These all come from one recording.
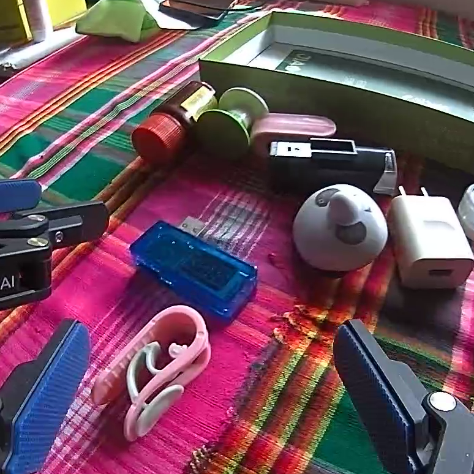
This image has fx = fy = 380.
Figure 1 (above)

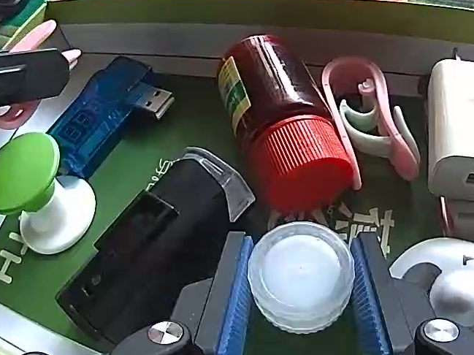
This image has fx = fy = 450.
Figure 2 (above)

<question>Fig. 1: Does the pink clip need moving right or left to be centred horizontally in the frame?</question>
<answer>Right.</answer>
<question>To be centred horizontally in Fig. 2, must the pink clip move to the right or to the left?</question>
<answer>Left.</answer>
